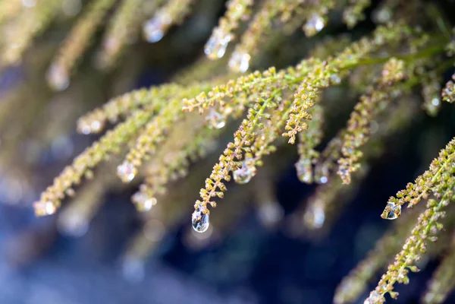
(1) Estimate the distance between the camera and the shiny water bead at (217,44). [m] Answer in a sentence.
Solution: The shiny water bead at (217,44) is at a depth of 0.117 m.
(2) Please estimate how far the spot at (426,233) lies from the shiny water bead at (217,44). [m] Answer in a sentence.
Solution: The distance of the spot at (426,233) from the shiny water bead at (217,44) is about 0.049 m.
(3) Find the depth of the small branchlet at (366,116). [m] Answer in a sentence.
Solution: From the lens, the small branchlet at (366,116) is about 0.116 m away.
(4) Distance of the spot at (280,81) from the lens, in m? Answer in a sentence.
Solution: The spot at (280,81) lies at roughly 0.108 m from the camera.
(5) Estimate depth: the spot at (268,133). [m] Answer in a sentence.
Solution: Relative to the camera, the spot at (268,133) sits at a depth of 0.109 m.
(6) How much distance separates the camera from the spot at (426,233), in m? Answer in a sentence.
Solution: The spot at (426,233) sits 0.095 m from the camera.
